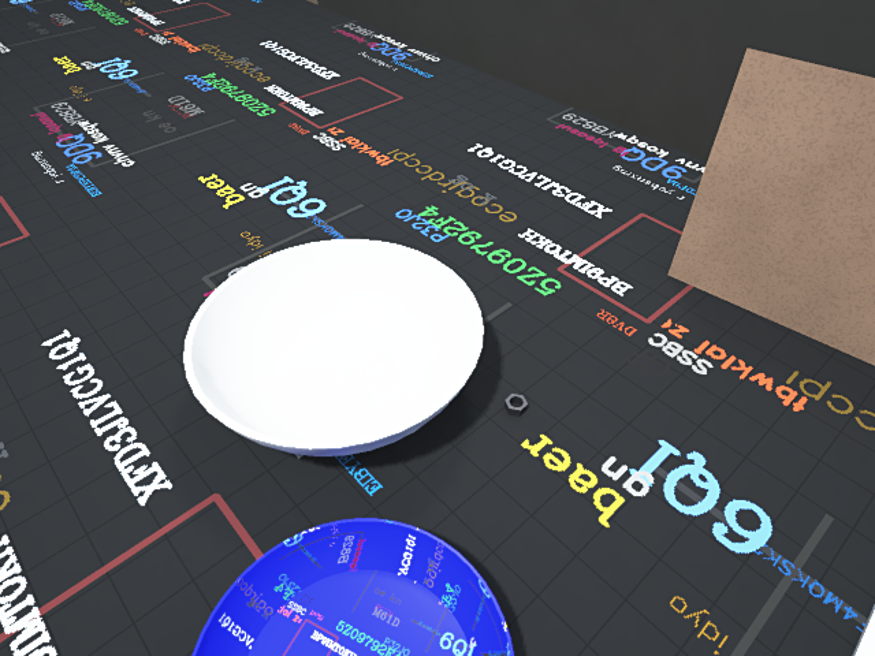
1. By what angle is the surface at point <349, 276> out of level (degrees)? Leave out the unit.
56
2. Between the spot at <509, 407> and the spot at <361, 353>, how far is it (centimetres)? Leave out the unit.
8
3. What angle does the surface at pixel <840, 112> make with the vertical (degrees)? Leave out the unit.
0
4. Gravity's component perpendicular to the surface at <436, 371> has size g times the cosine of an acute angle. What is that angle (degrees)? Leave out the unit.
43
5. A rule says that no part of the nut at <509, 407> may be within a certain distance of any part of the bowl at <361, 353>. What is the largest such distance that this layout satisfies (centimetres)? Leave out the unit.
3
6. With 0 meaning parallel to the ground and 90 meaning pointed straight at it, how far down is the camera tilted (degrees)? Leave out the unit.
44
